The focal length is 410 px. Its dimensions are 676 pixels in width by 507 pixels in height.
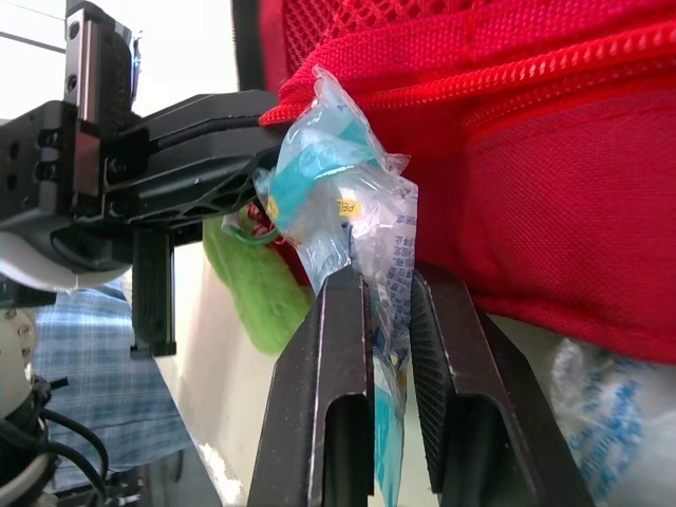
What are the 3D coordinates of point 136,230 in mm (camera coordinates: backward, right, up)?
(-145, -72, 8)

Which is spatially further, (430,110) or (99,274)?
(99,274)

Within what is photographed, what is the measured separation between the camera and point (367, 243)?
0.084m

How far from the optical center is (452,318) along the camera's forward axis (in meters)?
0.069

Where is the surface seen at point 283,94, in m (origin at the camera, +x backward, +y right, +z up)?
(-0.102, -0.014, 0.039)

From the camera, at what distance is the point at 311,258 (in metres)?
0.103

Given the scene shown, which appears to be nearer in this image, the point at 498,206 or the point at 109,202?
the point at 498,206

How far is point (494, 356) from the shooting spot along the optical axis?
0.064m

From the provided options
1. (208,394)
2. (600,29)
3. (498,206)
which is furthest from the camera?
(208,394)

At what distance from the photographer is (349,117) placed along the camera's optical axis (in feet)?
0.278

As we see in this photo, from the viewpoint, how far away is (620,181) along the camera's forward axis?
6.5 cm

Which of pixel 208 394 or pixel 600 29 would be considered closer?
pixel 600 29

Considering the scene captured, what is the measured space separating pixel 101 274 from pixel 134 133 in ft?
0.190

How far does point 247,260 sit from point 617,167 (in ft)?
0.400

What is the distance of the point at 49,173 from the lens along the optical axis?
119 mm

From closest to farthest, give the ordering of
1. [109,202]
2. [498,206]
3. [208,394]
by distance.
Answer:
[498,206], [109,202], [208,394]

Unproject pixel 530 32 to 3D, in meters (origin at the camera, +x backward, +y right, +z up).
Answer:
(-0.069, 0.033, 0.038)

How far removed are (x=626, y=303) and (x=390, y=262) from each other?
0.134 ft

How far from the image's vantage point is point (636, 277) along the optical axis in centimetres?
6.4

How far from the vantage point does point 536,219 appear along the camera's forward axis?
0.078 m

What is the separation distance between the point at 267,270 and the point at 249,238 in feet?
0.046

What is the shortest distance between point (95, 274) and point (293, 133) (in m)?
0.103

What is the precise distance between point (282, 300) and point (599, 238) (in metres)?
0.109
